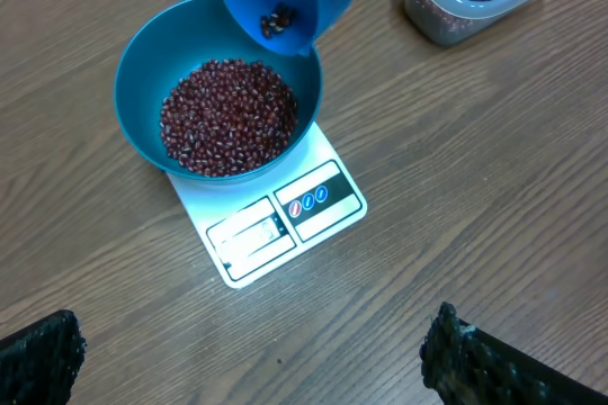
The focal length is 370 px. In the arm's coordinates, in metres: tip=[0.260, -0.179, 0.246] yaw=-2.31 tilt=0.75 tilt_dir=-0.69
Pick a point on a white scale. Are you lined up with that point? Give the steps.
White scale: pixel (262, 218)
Spot straight below the gripper: (270, 319)
Gap right in the picture ≈ -0.007 m
Gap up in the picture ≈ 0.090 m
Picture right, in the arm's axes = (cos(yaw), sin(yaw)) = (cos(-2.31), sin(-2.31)) = (-0.674, -0.739)
Picture up, in the arm's axes = (-sin(yaw), cos(yaw)) = (0.739, -0.674)
Move = gap right × picture right + gap up × picture up = -0.007 × (-0.674, -0.739) + 0.090 × (0.739, -0.674) = (0.071, -0.055) m
Target = tip + move = (0.260, -0.179) + (0.071, -0.055) = (0.331, -0.234) m
Length of the move = √(0.071² + (-0.055)²) = 0.090 m
Lined up (within 0.02 m)? 0.090 ≥ 0.02, so no
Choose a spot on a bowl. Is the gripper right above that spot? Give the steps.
Bowl: pixel (195, 34)
Spot straight below the gripper: (270, 319)
Gap right in the picture ≈ -0.068 m
Gap up in the picture ≈ 0.250 m
Picture right, in the arm's axes = (cos(yaw), sin(yaw)) = (cos(-2.31), sin(-2.31)) = (-0.674, -0.739)
Picture up, in the arm's axes = (-sin(yaw), cos(yaw)) = (0.739, -0.674)
Move = gap right × picture right + gap up × picture up = -0.068 × (-0.674, -0.739) + 0.250 × (0.739, -0.674) = (0.231, -0.118) m
Target = tip + move = (0.260, -0.179) + (0.231, -0.118) = (0.491, -0.297) m
Length of the move = √(0.231² + (-0.118)²) = 0.259 m
Lined up (within 0.02 m)? 0.259 ≥ 0.02, so no
